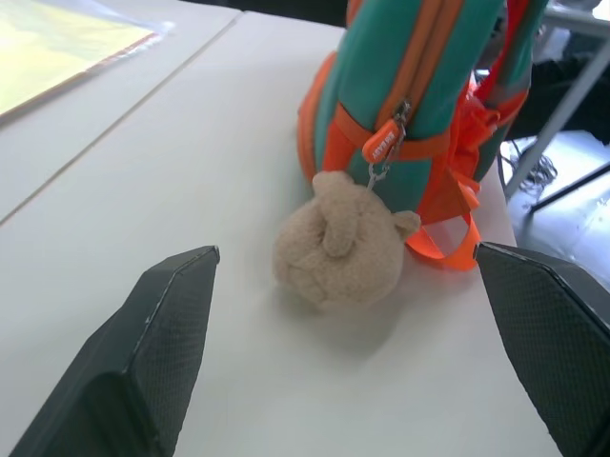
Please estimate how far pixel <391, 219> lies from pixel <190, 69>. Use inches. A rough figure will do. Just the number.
13
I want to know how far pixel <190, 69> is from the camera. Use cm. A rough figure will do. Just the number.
42
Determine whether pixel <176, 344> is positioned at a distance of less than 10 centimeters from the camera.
Yes
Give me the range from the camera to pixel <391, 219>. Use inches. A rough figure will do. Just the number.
8
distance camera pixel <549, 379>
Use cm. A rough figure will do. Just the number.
7
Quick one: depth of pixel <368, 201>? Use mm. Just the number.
188
